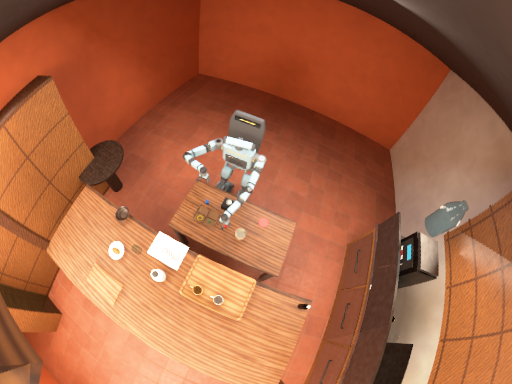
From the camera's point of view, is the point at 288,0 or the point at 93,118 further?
the point at 288,0

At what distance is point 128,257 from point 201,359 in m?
1.206

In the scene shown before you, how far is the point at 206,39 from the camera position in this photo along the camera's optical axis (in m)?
4.363

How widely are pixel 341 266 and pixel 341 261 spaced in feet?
0.296

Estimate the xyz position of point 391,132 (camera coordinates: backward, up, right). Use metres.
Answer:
(-4.558, 1.728, 3.936)

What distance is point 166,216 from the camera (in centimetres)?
295.7

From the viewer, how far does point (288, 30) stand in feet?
11.707

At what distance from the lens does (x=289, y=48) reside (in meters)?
3.964

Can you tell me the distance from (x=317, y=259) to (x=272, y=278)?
828mm

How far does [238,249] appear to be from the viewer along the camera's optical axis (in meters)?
2.056

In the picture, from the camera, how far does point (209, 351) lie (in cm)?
130.3

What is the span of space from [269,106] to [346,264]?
420.8 centimetres

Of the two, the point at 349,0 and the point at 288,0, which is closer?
the point at 349,0

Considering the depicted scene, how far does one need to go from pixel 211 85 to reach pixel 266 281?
5.298 m

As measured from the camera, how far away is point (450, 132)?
7.931ft

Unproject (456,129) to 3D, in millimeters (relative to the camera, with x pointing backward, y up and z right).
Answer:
(-2235, 1224, 3928)

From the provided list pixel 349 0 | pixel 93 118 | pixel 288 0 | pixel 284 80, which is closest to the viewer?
pixel 349 0

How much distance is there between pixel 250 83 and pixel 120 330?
21.379ft

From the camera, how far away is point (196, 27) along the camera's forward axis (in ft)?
13.013

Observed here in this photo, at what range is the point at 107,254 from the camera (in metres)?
1.554

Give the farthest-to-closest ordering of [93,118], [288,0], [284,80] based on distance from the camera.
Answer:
1. [284,80]
2. [288,0]
3. [93,118]

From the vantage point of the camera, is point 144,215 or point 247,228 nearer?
point 247,228

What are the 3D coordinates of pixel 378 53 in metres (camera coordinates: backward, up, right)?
(-3.120, 3.232, 2.858)
